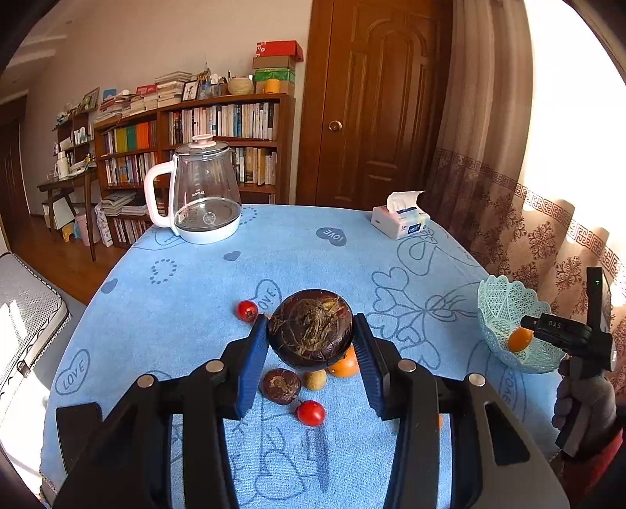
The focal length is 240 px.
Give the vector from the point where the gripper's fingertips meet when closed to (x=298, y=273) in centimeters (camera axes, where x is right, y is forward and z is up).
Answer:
(-2.0, 27.1, 1.0)

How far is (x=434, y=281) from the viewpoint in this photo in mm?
410

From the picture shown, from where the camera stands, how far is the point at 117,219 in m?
1.538

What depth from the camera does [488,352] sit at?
27.3cm

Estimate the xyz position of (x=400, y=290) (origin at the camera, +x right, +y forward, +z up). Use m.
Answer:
(0.152, 0.384, -0.055)

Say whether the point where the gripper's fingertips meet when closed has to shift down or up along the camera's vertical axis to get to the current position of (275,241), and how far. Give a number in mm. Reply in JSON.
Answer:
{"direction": "up", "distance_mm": 67}

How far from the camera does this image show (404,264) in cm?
44.7

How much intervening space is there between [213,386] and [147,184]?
0.441 metres

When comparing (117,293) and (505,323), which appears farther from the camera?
(505,323)

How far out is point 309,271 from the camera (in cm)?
40.6

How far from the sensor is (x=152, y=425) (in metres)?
0.046

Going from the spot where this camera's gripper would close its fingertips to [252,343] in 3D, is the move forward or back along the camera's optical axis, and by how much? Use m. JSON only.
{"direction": "back", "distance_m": 0.035}

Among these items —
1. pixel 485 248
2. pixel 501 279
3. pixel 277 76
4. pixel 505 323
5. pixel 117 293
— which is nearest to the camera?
pixel 117 293

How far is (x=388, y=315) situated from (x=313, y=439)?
210 mm

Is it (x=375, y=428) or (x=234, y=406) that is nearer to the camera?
(x=234, y=406)

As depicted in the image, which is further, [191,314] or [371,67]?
[371,67]

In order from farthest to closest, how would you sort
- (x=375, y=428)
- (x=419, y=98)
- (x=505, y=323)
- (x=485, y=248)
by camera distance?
(x=419, y=98)
(x=485, y=248)
(x=505, y=323)
(x=375, y=428)

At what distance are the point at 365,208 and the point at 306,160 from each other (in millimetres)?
476

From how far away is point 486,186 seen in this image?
2.804 ft

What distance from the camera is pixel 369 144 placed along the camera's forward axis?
1.283 meters

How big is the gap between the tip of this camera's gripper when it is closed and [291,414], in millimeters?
150

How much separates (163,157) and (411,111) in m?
1.581

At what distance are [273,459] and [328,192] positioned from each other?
1.452 meters

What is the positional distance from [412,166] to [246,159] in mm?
987

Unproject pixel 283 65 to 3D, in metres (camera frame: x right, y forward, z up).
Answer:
(-0.145, 0.963, 1.009)

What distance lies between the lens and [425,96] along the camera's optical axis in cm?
105.8

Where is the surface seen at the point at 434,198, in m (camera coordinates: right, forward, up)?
(0.640, 1.101, 0.307)
